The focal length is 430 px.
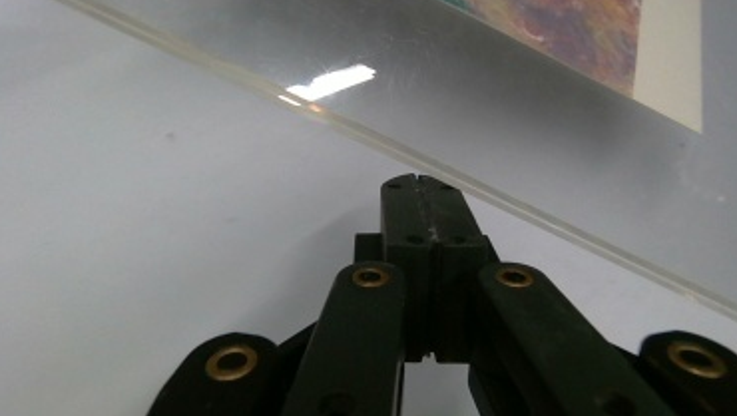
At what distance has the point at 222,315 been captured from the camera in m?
0.11

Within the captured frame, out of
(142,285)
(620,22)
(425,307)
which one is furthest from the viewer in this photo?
(620,22)

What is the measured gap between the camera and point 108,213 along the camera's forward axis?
122mm

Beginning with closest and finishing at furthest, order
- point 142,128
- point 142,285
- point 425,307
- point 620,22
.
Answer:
point 425,307 < point 142,285 < point 142,128 < point 620,22

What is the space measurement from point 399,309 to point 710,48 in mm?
190

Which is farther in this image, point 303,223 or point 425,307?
point 303,223

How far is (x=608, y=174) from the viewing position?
5.42 inches

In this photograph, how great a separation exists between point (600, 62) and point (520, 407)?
0.479 ft

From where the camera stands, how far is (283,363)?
6.3cm

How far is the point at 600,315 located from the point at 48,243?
14.9 centimetres

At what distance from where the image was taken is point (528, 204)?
119 millimetres

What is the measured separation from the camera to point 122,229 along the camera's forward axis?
0.12m

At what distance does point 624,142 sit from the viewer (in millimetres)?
144

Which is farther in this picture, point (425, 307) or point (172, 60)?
point (172, 60)

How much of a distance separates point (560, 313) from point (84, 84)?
0.505ft

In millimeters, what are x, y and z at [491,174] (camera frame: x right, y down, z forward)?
(35, -10, 121)

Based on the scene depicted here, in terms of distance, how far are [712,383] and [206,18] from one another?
173 millimetres

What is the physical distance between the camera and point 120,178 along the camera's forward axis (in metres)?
0.13

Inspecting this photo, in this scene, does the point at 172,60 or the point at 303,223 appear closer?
the point at 303,223

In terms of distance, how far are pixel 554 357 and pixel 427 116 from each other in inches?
3.35

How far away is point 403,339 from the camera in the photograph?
6.5cm

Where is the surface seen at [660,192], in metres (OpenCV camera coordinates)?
(0.095, -0.005, 0.136)

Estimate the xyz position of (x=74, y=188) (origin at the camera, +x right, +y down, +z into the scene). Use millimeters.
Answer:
(-82, -6, 125)
